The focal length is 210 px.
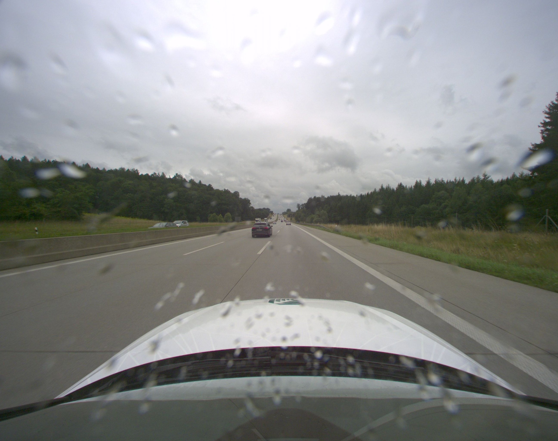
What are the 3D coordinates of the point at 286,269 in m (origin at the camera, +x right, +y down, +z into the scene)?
(0.11, 1.55, 6.52)

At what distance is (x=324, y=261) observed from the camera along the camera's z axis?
7.69 metres

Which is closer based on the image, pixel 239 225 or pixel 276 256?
pixel 276 256

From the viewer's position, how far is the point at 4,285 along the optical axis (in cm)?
529

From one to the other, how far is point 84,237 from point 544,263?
19.1 metres

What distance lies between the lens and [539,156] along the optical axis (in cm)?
3248

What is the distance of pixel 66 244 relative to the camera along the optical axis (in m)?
9.31

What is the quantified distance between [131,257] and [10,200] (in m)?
41.6

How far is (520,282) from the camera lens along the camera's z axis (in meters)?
4.90

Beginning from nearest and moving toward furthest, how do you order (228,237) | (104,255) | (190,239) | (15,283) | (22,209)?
(15,283) < (104,255) < (190,239) < (228,237) < (22,209)

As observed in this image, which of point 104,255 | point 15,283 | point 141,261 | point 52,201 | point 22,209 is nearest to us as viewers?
point 15,283

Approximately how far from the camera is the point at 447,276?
5483 mm

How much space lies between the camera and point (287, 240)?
15891mm

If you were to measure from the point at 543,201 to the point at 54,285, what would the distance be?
55234 millimetres

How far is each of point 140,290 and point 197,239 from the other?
45.2 feet

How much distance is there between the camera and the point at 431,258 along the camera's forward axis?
7.94 meters

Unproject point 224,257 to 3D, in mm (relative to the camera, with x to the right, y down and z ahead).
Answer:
(-2486, 1616, 8864)

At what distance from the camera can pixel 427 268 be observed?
21.2 feet

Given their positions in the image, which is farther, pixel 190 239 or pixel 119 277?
pixel 190 239

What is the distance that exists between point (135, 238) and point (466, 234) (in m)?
20.8

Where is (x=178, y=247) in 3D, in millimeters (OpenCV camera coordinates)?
(-6339, 1695, 12674)

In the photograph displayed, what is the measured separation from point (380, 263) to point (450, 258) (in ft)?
8.13
